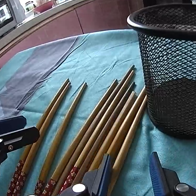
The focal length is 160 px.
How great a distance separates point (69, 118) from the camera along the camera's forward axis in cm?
18.1

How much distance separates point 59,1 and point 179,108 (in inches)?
67.90

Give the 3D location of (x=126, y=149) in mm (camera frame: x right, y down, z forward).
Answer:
(24, 43, 127)

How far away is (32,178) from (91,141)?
0.246 feet

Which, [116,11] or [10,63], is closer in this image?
[10,63]

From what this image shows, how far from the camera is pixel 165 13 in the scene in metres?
0.121

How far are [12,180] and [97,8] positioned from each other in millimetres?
1399

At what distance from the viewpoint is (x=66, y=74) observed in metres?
0.268

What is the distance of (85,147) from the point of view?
0.142 m

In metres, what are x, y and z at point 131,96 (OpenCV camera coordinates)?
(0.037, -0.002, 0.176)

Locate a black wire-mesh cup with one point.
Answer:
(188, 69)

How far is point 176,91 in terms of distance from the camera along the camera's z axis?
0.318 feet

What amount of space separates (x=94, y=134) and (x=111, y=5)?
5.334 ft

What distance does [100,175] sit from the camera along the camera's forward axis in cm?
8.6

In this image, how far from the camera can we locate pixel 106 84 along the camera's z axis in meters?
0.210

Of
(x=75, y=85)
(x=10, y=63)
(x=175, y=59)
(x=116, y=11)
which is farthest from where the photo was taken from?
(x=116, y=11)

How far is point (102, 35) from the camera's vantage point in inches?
12.84

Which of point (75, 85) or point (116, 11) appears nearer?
point (75, 85)
